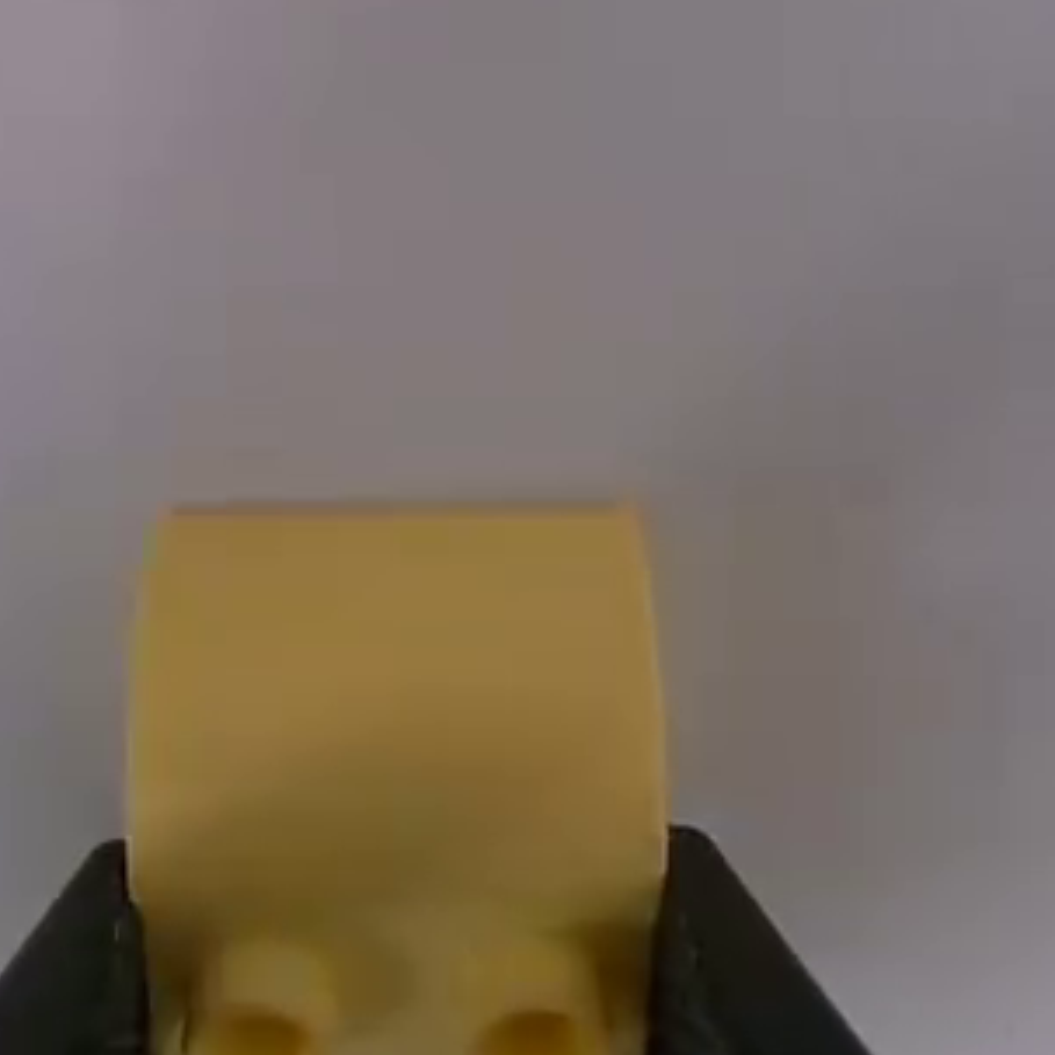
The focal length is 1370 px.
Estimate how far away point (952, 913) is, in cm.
10.5
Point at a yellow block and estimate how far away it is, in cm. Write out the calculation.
Location: (398, 712)
Edges: (134, 870), (659, 870)
Size in pixels = 659 - 134 = 525 px
Physical size ~ 3.1 cm
Distance from the camera = focal length * physical size / size in pixels = 1370 * 3.1 / 525 = 8.1 cm
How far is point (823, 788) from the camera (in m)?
0.100
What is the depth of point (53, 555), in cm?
9.2
